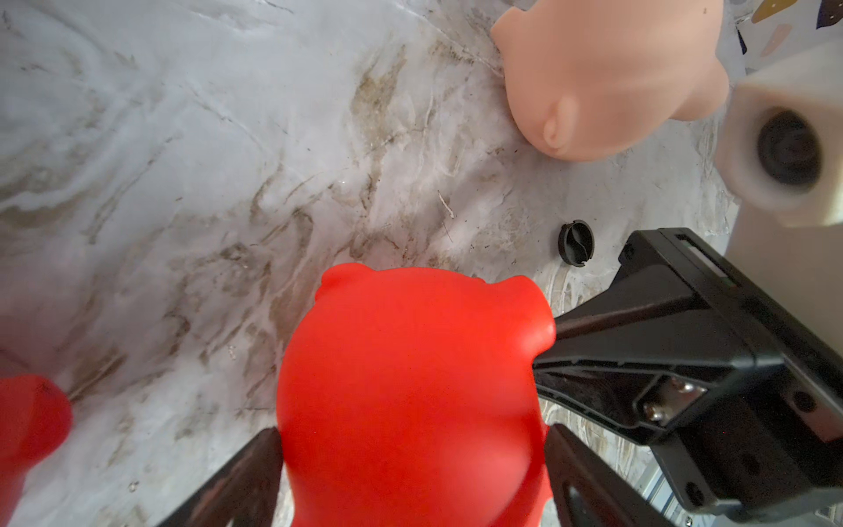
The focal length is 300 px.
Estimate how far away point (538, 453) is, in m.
0.090
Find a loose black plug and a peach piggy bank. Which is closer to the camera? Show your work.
Loose black plug: at (576, 241), depth ≈ 23.8 cm
Peach piggy bank: at (606, 77), depth ≈ 14.7 cm
Depths: 14.7 < 23.8
Answer: peach piggy bank
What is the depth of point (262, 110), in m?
0.150
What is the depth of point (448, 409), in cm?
8.6
